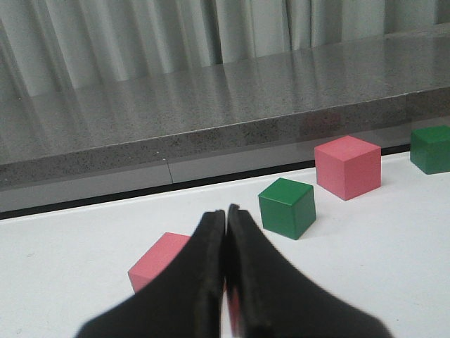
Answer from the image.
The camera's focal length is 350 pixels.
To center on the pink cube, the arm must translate left.
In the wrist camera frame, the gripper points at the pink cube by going down.
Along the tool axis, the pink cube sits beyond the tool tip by 16.5 cm.
